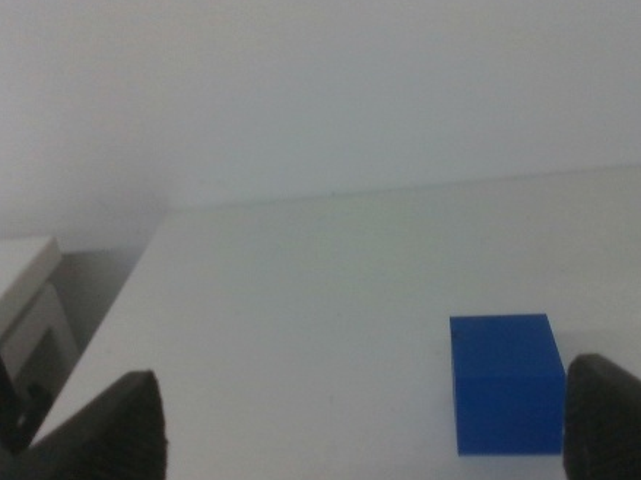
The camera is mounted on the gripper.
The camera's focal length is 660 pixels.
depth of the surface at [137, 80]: 0.615m
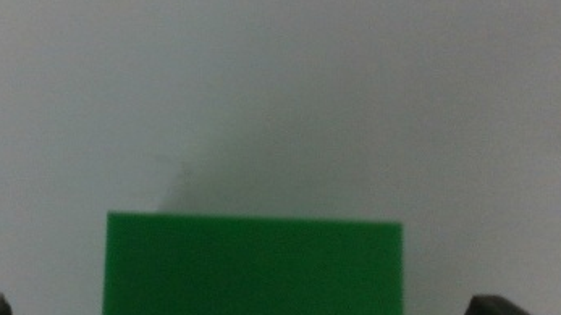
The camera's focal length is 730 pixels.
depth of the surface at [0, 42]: 0.166m
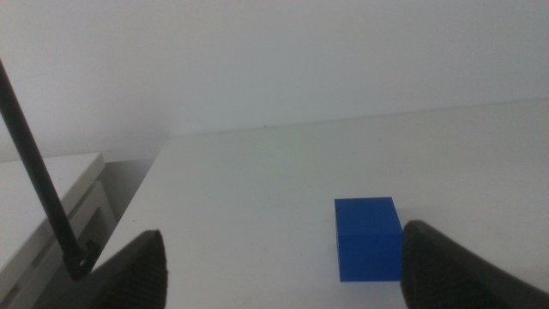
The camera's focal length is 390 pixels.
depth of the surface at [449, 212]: 0.399m
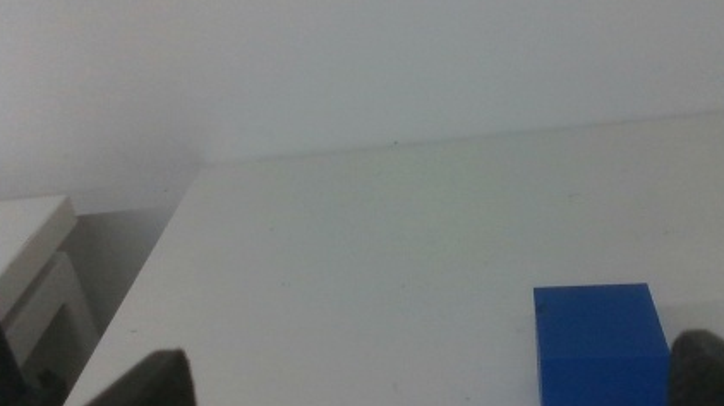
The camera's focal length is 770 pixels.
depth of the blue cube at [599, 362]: 0.298m
